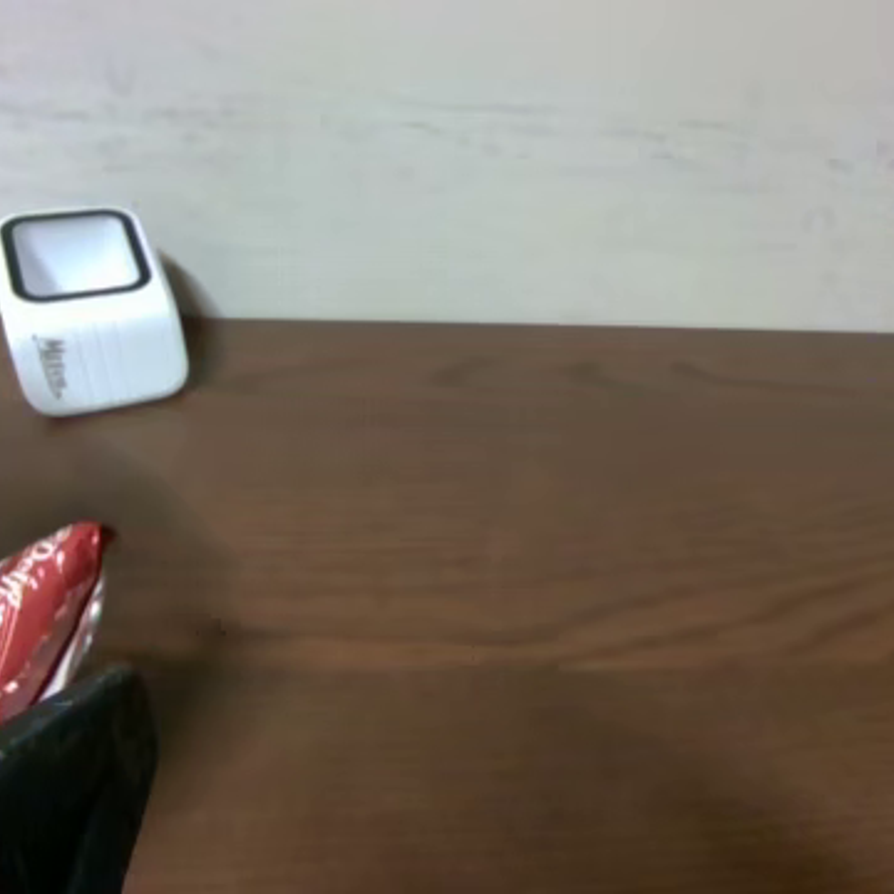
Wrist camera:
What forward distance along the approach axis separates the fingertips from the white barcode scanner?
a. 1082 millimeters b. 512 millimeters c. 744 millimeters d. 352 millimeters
d

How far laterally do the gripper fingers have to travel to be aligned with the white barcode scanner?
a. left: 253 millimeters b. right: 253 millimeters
a

